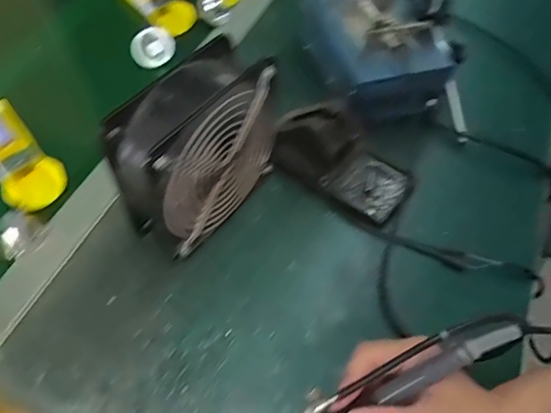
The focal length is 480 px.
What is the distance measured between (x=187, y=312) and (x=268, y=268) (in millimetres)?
80

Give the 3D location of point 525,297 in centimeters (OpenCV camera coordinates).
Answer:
(23.0, 8.3, 44.2)

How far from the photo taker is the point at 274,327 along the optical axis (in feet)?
1.322

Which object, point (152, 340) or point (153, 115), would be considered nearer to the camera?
point (153, 115)

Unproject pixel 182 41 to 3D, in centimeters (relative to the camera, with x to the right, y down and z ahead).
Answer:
(-10.3, -18.4, 53.7)

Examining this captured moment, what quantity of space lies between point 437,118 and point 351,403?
1.018ft

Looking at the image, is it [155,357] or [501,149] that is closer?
[155,357]

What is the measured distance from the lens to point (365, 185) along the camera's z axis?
1.554 ft

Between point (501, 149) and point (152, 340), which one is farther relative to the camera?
point (501, 149)

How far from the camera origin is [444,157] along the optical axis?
53.4 cm

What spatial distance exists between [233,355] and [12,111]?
1.107 feet

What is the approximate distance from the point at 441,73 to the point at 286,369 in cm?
30.7

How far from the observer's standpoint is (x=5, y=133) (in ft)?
1.565

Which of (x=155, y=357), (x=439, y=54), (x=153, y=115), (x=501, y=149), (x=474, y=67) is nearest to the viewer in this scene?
(x=153, y=115)

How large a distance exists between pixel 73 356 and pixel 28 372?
3.3 cm

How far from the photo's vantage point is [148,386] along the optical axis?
14.77 inches

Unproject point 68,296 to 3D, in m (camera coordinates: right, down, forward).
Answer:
(-0.175, 0.076, 0.407)

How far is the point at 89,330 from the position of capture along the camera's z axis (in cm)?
39.4

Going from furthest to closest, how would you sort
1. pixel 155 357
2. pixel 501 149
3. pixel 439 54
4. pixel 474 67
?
pixel 474 67
pixel 501 149
pixel 439 54
pixel 155 357

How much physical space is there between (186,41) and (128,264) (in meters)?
0.261

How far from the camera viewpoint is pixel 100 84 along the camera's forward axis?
65.8 cm

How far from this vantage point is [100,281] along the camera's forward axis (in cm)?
41.7

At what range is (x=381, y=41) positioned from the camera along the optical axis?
45.2 cm
